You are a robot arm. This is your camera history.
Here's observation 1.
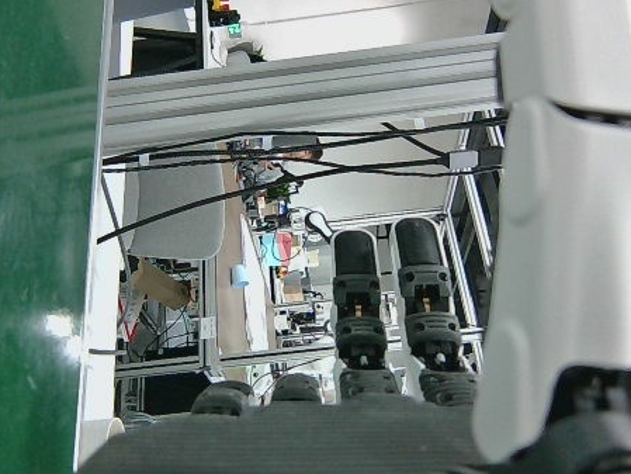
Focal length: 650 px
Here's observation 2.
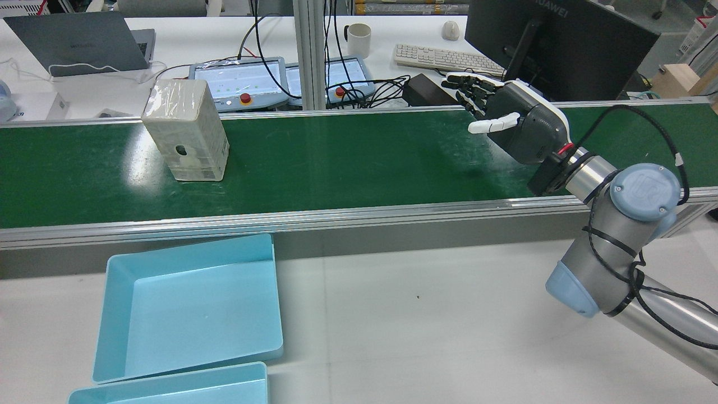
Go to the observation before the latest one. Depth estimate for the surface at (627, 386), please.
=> In camera coordinates, the surface at (627, 386) has a depth of 69 mm.
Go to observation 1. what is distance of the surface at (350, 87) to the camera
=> The depth of the surface at (350, 87) is 538 mm.
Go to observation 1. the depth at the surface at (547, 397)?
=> The camera is separated from the surface at (547, 397) by 70 mm.
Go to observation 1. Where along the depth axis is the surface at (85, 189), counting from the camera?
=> The image puts the surface at (85, 189) at a depth of 322 mm.
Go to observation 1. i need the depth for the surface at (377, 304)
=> From where the picture was taken, the surface at (377, 304) is about 224 mm away.
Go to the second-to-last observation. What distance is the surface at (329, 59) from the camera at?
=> From where the picture was taken, the surface at (329, 59) is about 548 mm away.
